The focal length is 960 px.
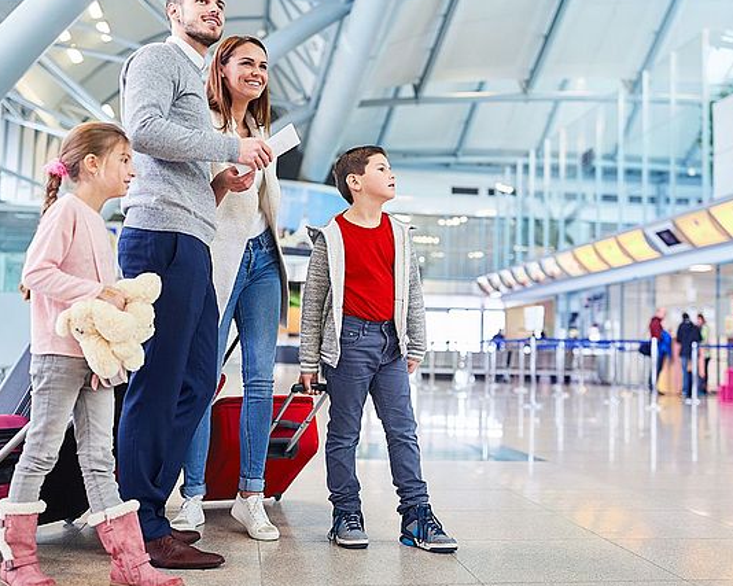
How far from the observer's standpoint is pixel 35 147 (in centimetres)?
2499

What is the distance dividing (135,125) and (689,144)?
16.7 m

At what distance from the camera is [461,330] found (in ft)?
128

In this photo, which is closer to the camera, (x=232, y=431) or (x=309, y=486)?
(x=232, y=431)

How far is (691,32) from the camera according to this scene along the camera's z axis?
28842mm

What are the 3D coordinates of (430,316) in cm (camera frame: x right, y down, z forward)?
(259, 95, 3899)

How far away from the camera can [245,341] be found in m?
3.76

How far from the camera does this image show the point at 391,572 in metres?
3.07

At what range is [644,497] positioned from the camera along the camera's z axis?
16.2 feet

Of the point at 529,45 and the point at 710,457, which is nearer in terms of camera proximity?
the point at 710,457

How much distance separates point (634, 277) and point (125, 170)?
2149 cm

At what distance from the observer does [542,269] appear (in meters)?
28.8

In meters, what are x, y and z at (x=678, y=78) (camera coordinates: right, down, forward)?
(6.21, -4.26, 19.09)

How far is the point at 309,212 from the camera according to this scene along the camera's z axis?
112 ft

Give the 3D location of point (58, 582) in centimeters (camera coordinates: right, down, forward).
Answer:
(-90, 85, 281)

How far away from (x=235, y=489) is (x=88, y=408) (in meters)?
1.42

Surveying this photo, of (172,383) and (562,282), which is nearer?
(172,383)

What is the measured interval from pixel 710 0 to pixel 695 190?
39.7ft

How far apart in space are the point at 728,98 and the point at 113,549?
53.1ft

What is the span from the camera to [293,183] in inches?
1335

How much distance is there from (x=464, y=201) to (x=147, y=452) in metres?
37.2

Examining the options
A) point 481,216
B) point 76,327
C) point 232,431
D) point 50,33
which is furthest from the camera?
point 481,216

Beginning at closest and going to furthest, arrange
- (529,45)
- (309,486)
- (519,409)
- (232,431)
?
1. (232,431)
2. (309,486)
3. (519,409)
4. (529,45)
